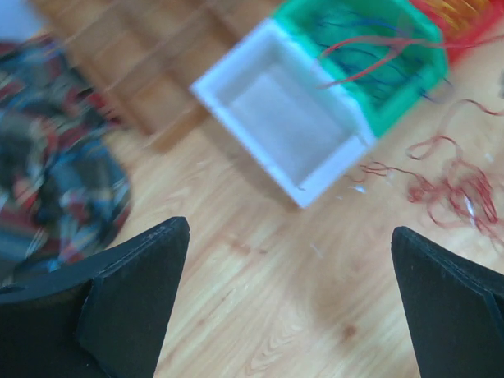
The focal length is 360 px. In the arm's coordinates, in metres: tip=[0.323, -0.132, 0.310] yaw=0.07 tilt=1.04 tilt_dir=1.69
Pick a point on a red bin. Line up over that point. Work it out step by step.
Red bin: at (492, 10)
Spot straight below the gripper: (309, 238)
Gap right in the image ≈ 0.217 m
Gap up in the image ≈ 0.274 m
Image right, in the arm's axes = (cos(yaw), sin(yaw)) = (cos(0.07), sin(0.07)) = (0.998, 0.070)
Image up, in the arm's axes = (-sin(yaw), cos(yaw)) = (-0.070, 0.998)
Move = gap right × image right + gap up × image up = 0.217 × (0.998, 0.070) + 0.274 × (-0.070, 0.998) = (0.197, 0.289) m
Target = tip + move = (0.323, -0.132) + (0.197, 0.289) = (0.520, 0.157) m
Distance to move = √(0.197² + 0.289²) = 0.350 m
Lined up before moving (within 0.02 m)? 0.350 ≥ 0.02, so no
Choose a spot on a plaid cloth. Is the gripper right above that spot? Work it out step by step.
Plaid cloth: at (34, 182)
Spot straight below the gripper: (309, 238)
Gap right in the image ≈ -0.336 m
Gap up in the image ≈ 0.058 m
Image right, in the arm's axes = (cos(yaw), sin(yaw)) = (cos(0.07), sin(0.07)) = (0.998, 0.070)
Image up, in the arm's axes = (-sin(yaw), cos(yaw)) = (-0.070, 0.998)
Move = gap right × image right + gap up × image up = -0.336 × (0.998, 0.070) + 0.058 × (-0.070, 0.998) = (-0.339, 0.034) m
Target = tip + move = (0.323, -0.132) + (-0.339, 0.034) = (-0.016, -0.098) m
Distance to move = √((-0.339)² + 0.034²) = 0.341 m
Lined up (within 0.02 m)? 0.341 ≥ 0.02, so no
